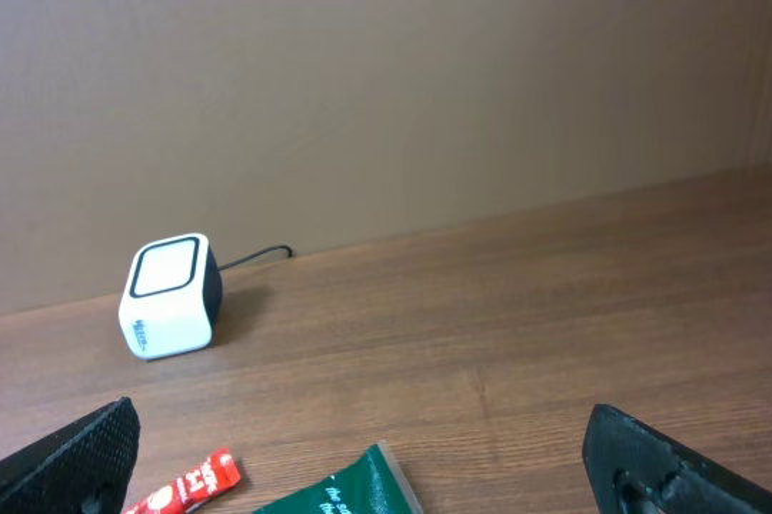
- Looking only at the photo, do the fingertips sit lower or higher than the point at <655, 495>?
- Higher.
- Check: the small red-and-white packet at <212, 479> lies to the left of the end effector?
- Yep.
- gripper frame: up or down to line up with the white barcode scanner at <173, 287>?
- Down.
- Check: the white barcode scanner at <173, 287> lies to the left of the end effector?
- Yep.
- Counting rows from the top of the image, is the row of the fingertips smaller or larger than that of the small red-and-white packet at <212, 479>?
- Smaller.
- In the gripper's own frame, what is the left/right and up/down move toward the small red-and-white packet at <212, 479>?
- 10.2 centimeters to the left and 19.6 centimeters down.
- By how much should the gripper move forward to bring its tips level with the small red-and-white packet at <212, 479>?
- 14.8 centimeters.
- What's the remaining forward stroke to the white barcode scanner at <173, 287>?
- 34.2 centimeters.
